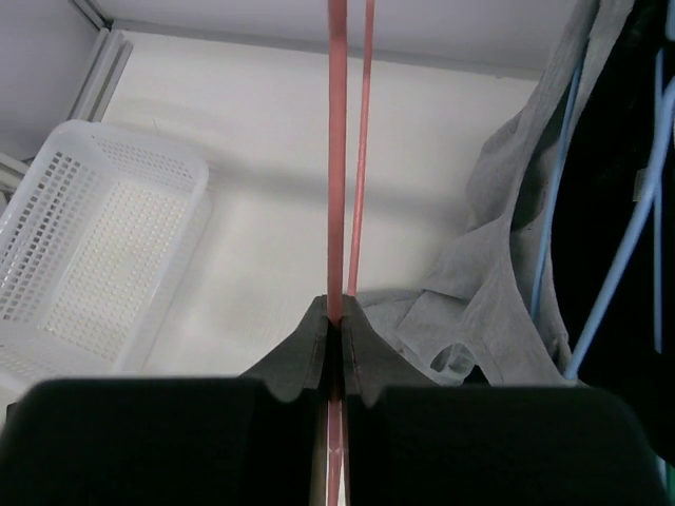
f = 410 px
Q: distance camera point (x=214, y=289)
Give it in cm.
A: 59.5 cm
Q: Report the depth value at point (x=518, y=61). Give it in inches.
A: 24.1 in
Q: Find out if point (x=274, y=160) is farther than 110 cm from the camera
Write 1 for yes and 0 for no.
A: 0
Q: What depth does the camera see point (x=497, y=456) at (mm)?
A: 30 mm
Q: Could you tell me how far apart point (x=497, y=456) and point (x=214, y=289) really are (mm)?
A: 597 mm
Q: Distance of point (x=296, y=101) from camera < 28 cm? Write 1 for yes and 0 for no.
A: 0
